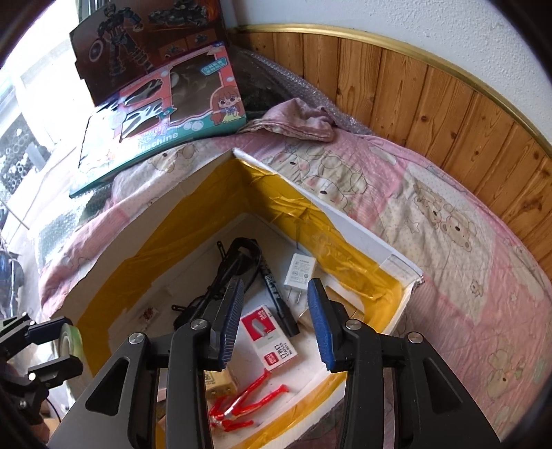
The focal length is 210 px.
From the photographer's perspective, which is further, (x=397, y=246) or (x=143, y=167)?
(x=143, y=167)

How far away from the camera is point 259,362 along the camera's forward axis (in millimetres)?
206

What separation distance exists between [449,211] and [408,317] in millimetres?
222

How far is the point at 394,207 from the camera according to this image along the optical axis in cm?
30.5

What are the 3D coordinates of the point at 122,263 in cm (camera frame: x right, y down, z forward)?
(-16.6, 3.8, 19.0)

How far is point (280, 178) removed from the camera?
7.46 inches

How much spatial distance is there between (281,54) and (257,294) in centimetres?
53.4

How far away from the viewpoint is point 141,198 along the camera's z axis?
1.085 ft

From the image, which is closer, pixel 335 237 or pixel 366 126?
pixel 335 237

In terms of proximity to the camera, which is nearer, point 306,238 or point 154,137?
point 306,238

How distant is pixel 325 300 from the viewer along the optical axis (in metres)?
0.097

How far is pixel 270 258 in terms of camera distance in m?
0.275

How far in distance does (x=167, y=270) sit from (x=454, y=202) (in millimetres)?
500

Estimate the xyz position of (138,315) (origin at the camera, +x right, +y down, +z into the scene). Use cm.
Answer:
(-18.8, 12.2, 23.6)

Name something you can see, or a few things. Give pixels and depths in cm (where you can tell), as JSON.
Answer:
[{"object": "crumpled cloth", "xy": [296, 124], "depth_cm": 37.3}, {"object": "wood-panelled wall", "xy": [448, 114]}, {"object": "black pen", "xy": [276, 296], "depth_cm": 23.8}, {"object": "white charger plug", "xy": [300, 272], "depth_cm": 25.8}, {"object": "dark robot toy box", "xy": [148, 45]}, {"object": "red-and-white staple box", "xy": [269, 340], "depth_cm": 20.8}]

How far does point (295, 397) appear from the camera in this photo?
0.583ft

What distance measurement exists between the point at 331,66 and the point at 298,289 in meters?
0.444

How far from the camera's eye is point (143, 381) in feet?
0.153
